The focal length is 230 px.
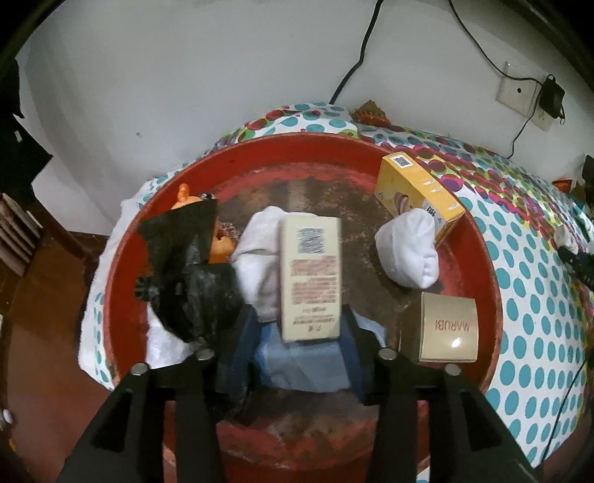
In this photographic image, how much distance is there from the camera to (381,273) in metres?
0.181

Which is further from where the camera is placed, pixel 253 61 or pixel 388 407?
pixel 253 61

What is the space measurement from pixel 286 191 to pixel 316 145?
0.217ft

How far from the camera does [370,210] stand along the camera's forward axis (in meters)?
0.218

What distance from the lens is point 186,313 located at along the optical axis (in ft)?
0.381

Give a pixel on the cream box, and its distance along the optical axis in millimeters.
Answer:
(310, 279), 111 millimeters

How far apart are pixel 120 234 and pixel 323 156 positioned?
468mm

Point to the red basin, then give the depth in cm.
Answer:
(486, 282), 13.6 cm

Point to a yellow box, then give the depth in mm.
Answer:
[416,190], 164 mm

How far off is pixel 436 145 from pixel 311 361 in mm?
366

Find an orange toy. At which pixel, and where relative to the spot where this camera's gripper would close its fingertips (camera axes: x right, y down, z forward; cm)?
(184,195), offset (-8.9, -8.0, 3.4)

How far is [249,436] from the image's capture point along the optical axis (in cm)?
11.7

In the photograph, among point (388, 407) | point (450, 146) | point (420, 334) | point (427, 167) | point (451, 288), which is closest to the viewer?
point (388, 407)

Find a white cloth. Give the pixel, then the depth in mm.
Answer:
(256, 256), 136 mm

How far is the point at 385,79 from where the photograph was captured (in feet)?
0.863

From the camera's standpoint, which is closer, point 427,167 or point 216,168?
point 216,168

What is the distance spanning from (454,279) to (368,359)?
154 mm

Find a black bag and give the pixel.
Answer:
(186, 275)

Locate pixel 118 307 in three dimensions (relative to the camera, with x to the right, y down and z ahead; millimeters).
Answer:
(-143, 44, 139)

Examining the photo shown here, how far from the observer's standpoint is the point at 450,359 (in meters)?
0.101

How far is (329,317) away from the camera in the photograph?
109 mm

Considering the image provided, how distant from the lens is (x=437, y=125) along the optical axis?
30.2 centimetres

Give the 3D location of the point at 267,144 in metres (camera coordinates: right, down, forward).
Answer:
(-0.033, -0.122, 0.238)
